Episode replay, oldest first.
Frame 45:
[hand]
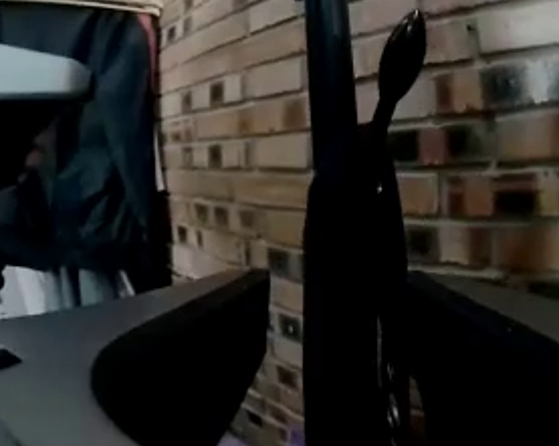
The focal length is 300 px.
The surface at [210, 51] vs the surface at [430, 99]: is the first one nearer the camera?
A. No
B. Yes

A

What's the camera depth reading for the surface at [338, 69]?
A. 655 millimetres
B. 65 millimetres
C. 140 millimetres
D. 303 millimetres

C

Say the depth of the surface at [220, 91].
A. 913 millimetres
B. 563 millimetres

B

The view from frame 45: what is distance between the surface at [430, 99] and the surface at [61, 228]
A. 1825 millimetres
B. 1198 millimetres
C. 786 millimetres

C

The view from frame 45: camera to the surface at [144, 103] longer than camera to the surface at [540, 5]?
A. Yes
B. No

A

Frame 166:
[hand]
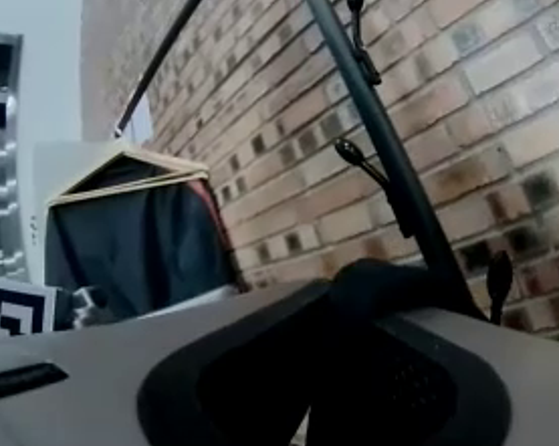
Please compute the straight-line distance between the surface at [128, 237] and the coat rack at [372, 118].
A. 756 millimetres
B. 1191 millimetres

A

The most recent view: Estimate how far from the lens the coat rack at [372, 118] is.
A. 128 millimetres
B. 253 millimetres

B

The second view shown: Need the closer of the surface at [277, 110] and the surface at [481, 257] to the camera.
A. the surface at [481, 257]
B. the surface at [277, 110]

A

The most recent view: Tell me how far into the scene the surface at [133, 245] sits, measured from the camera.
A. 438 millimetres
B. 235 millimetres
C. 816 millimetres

C

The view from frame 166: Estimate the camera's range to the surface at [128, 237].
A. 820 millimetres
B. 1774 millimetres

A

